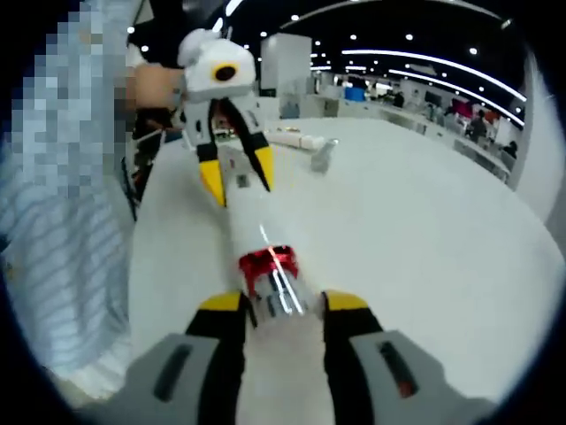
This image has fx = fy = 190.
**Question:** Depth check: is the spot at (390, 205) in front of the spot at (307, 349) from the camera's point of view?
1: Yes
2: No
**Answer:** 2

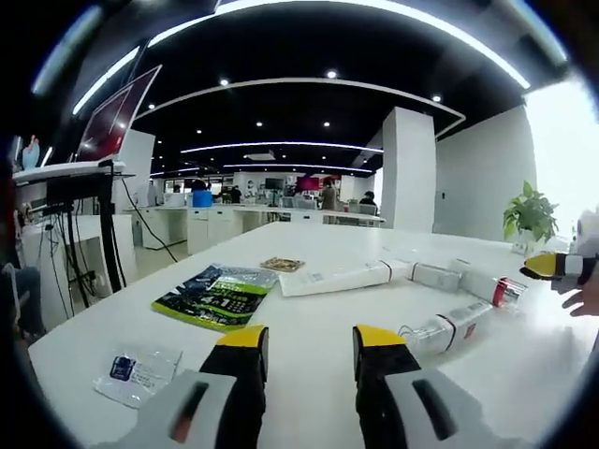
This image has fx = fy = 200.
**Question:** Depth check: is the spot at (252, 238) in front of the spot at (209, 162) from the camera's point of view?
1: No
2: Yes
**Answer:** 2

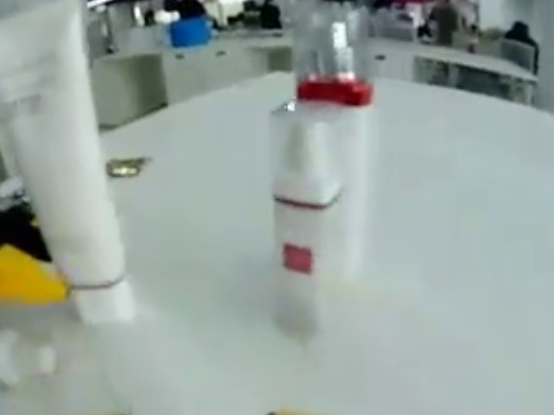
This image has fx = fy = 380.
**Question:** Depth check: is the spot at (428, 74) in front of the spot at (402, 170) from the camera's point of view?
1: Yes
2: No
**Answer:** 2

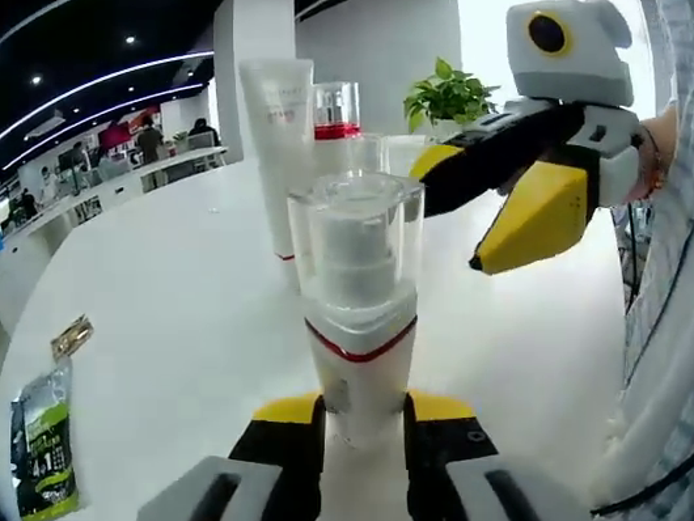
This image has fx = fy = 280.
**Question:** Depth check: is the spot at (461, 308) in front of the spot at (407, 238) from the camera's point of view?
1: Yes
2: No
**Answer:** 2

